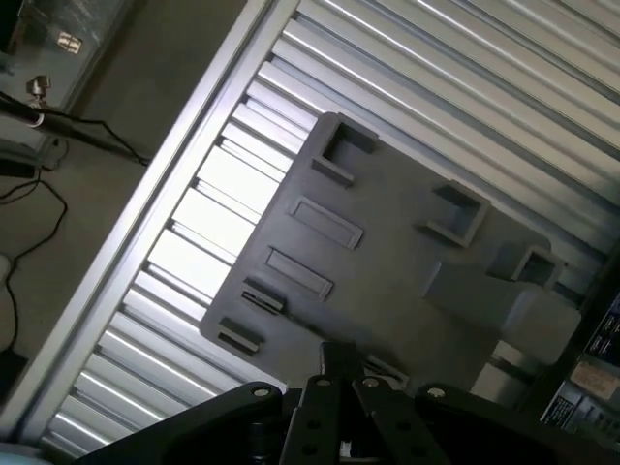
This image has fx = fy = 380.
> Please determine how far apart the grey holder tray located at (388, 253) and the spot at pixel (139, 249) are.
Roughly 202 mm.
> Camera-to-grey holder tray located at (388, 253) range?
Maybe 303 mm.
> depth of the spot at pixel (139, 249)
310 mm from the camera.
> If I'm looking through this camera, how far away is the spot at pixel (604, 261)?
Maybe 314 mm.
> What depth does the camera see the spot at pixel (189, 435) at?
The depth is 82 mm.
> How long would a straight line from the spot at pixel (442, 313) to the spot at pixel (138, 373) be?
About 254 mm apart.
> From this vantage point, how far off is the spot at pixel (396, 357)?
Close to 306 mm.
